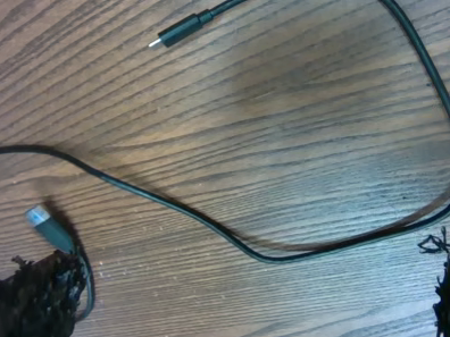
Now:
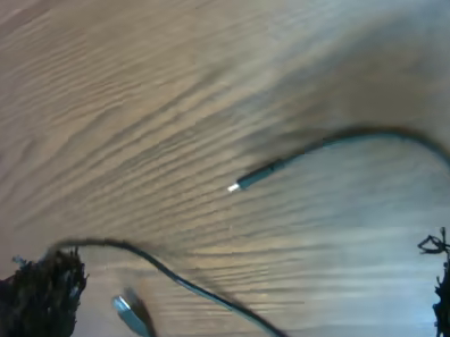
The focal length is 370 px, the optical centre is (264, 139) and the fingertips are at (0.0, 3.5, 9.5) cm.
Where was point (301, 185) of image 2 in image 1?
[235, 48]
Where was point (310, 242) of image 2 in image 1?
[248, 115]
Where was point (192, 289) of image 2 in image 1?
[124, 187]
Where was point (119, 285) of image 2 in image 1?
[34, 196]
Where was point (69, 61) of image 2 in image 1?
out of view
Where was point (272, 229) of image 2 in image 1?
[205, 106]
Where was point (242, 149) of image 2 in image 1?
[166, 12]
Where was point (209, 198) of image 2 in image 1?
[132, 77]
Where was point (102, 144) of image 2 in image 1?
out of view
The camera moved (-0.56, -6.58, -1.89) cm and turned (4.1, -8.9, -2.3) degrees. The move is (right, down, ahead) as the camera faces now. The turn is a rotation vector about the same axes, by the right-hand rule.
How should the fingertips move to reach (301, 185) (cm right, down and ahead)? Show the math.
Same point in image 1: (235, 48)
Lens distortion: small
With the camera's turn undone = (235, 48) rotated by (-4.1, 8.9, 2.3) degrees = (296, 76)
Shift in y = 76 − 185 = -109 px
Pixels from centre = 76 − 139 = -63 px
Depth = (focal length × move down − pixels from centre × move ahead) / shift = (370 × (-6.58) − (-63) × (-1.89)) / (-109) = (-2434.6 − 119.07) / (-109) = -2553.67 / (-109) = 23.4 cm
Right of the camera = (x − centre x) × depth / focal length = (301 − 264) × 23.4 / 370 = 2.3 cm
Down from the camera = (y − centre y) × depth / focal length = (185 − 139) × 23.4 / 370 = 2.9 cm
Offset = (right, down, depth) − fingertips = (2.3, 2.9, 23.4) − (0.0, 3.5, 9.5) = (2.3, -0.6, 13.9) cm
Would the fingertips close on that exact spot? no
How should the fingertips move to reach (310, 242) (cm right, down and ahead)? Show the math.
Same point in image 1: (248, 115)
Lens distortion: small
With the camera's turn undone = (248, 115) rotated by (-4.1, 8.9, 2.3) degrees = (306, 142)
Shift in y = 142 − 242 = -100 px
Pixels from centre = 142 − 139 = 3 px
Depth = (focal length × move down − pixels from centre × move ahead) / shift = (370 × (-6.58) − 3 × (-1.89)) / (-100) = (-2434.6 − (-5.67)) / (-100) = -2428.93 / (-100) = 24.3 cm
Right of the camera = (x − centre x) × depth / focal length = (310 − 264) × 24.3 / 370 = 3.0 cm
Down from the camera = (y − centre y) × depth / focal length = (242 − 139) × 24.3 / 370 = 6.8 cm
Offset = (right, down, depth) − fingertips = (3.0, 6.8, 24.3) − (0.0, 3.5, 9.5) = (3.0, 3.3, 14.8) cm
Would the fingertips close on that exact spot? no
